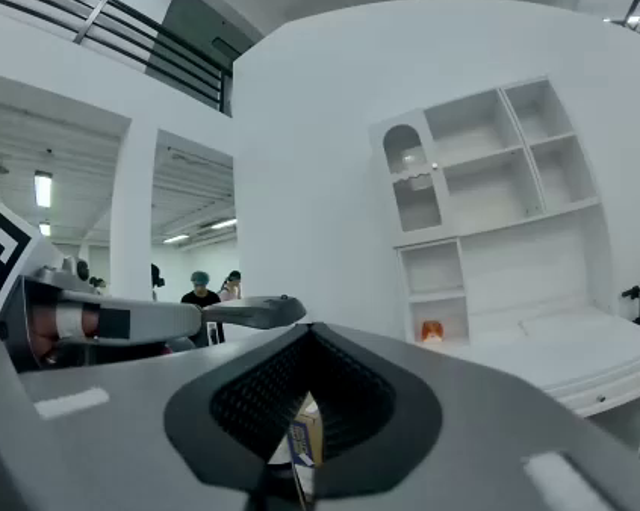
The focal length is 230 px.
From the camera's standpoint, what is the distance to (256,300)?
4.202ft

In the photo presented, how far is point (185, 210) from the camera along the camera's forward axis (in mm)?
4047

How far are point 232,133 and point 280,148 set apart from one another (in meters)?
0.689

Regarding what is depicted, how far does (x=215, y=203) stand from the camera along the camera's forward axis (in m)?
3.814

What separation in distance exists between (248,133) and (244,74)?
801 millimetres

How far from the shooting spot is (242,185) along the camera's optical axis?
1.871 metres

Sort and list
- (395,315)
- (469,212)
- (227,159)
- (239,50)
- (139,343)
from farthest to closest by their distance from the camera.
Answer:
(239,50) > (227,159) > (395,315) > (469,212) > (139,343)

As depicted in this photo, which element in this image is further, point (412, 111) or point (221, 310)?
point (221, 310)

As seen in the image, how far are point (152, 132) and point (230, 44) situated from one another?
145.37 inches

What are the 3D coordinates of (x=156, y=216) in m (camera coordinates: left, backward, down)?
(3.425, -4.145, -0.710)

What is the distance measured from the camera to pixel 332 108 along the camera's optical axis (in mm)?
1388

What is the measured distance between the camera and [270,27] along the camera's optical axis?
2.693 m

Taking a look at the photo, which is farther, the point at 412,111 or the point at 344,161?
the point at 344,161

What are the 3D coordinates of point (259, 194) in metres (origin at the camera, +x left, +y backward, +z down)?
(0.492, -1.766, -0.488)

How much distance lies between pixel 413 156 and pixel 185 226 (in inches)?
203.70

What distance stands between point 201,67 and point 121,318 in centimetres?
289.7

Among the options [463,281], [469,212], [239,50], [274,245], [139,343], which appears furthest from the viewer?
[239,50]

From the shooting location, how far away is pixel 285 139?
1.611 m

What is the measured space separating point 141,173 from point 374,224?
153.6cm

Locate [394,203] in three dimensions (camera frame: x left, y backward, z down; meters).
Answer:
(-0.342, -1.003, -0.233)

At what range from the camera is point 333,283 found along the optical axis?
4.774 feet

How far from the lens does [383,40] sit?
1.153m

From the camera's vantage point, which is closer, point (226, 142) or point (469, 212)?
point (469, 212)
